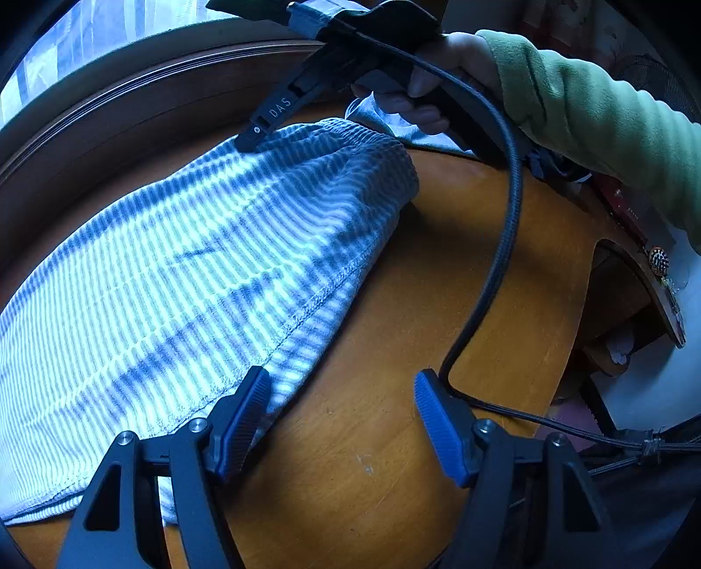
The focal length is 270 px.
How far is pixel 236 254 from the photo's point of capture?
0.454 feet

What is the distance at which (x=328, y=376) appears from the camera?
12.3 cm

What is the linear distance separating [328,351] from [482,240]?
149 millimetres

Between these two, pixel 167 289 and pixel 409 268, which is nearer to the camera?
pixel 167 289

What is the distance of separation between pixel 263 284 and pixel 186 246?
0.178 feet

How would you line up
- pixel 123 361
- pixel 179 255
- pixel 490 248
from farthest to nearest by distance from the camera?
1. pixel 490 248
2. pixel 179 255
3. pixel 123 361

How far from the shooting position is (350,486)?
0.095 meters

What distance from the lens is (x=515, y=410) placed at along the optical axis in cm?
11.2

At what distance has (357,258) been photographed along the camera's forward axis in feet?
0.491

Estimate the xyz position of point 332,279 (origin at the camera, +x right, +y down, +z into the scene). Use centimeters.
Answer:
(-0.7, -0.9, 14.0)

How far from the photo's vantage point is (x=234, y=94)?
0.777ft

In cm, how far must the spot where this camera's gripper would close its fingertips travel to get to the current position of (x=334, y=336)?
1.7

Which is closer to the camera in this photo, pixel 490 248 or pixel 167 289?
pixel 167 289

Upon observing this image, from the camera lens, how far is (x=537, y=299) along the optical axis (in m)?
0.161

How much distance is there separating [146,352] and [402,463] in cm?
13.0

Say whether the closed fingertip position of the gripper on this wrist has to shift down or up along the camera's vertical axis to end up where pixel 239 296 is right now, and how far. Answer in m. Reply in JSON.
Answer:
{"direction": "up", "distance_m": 0.035}

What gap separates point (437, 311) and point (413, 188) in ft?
0.319

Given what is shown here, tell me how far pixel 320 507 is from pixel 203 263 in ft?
0.438

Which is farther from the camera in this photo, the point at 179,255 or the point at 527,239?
the point at 527,239

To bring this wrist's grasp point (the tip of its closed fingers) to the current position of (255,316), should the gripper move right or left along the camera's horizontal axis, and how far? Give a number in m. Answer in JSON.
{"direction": "left", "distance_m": 0.044}

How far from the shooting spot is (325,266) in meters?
0.141

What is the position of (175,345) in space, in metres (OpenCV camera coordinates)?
(-0.081, 0.023, 0.108)

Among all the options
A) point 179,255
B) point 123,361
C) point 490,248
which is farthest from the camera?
point 490,248

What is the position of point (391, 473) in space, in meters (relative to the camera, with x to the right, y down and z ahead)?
(0.020, 0.078, 0.100)

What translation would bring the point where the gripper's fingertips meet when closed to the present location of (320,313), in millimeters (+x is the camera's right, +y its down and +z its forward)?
(-12, -27, 0)

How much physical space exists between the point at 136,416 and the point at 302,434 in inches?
3.17

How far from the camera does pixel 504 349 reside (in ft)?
0.448
